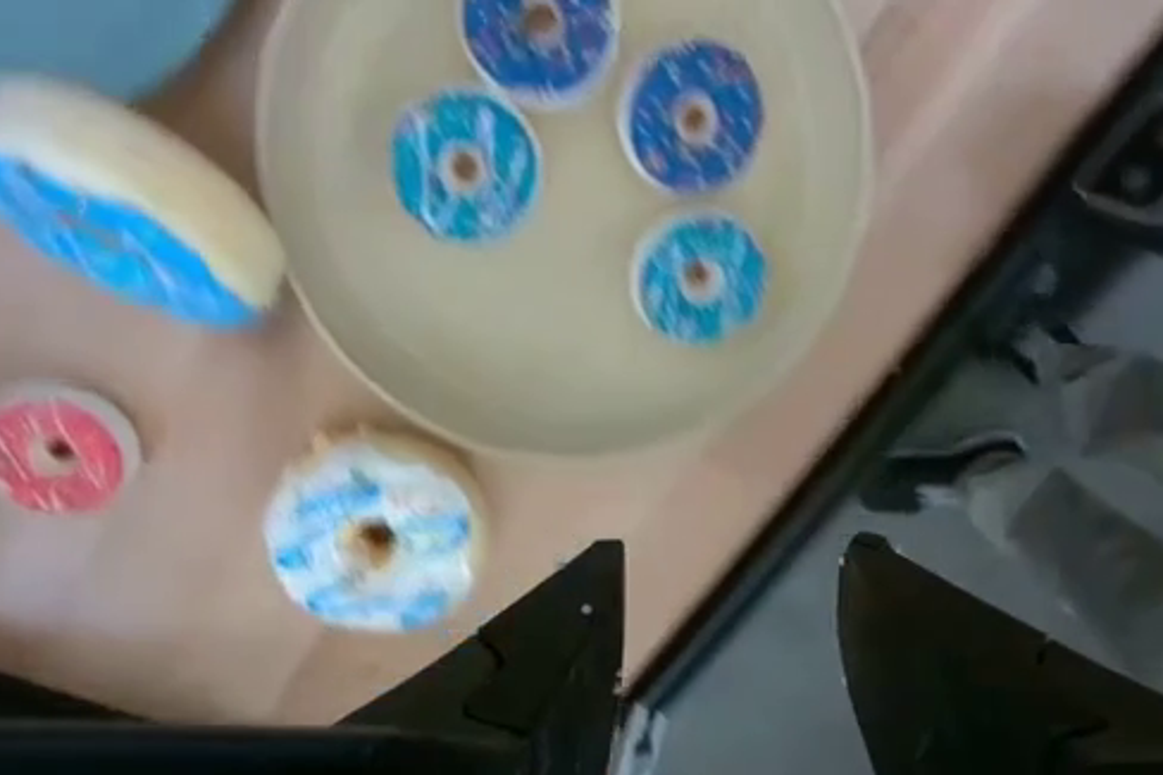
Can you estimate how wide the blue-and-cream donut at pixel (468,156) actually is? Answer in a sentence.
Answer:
In reality, the blue-and-cream donut at pixel (468,156) is 4.7 cm wide.
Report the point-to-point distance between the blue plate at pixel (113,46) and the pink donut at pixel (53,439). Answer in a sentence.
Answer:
As the crow flies, the blue plate at pixel (113,46) to the pink donut at pixel (53,439) is 13.3 cm.
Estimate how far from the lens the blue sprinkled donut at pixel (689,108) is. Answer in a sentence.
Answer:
Looking through the camera, the blue sprinkled donut at pixel (689,108) is about 25.0 cm away.
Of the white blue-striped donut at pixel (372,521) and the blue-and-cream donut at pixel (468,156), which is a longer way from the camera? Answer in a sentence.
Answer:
Of the pair the white blue-striped donut at pixel (372,521) and the blue-and-cream donut at pixel (468,156), the one farther out is the white blue-striped donut.
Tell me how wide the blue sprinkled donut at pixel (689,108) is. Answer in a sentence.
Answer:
A grasp on the blue sprinkled donut at pixel (689,108) requires a jaw opening of about 4.8 cm.
